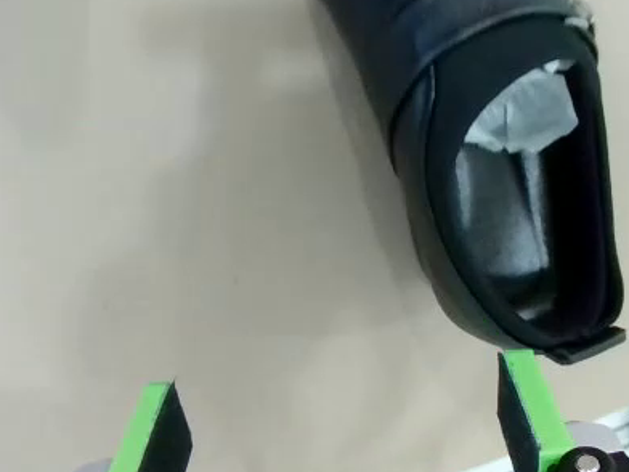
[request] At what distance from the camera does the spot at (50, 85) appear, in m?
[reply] Around 0.223 metres.
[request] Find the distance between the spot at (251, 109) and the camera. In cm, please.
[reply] Maybe 24.0 centimetres.
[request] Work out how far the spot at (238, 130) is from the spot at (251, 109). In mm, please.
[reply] roughly 10 millimetres
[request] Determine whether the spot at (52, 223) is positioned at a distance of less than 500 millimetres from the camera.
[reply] Yes.
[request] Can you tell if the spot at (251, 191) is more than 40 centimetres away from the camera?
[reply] No.
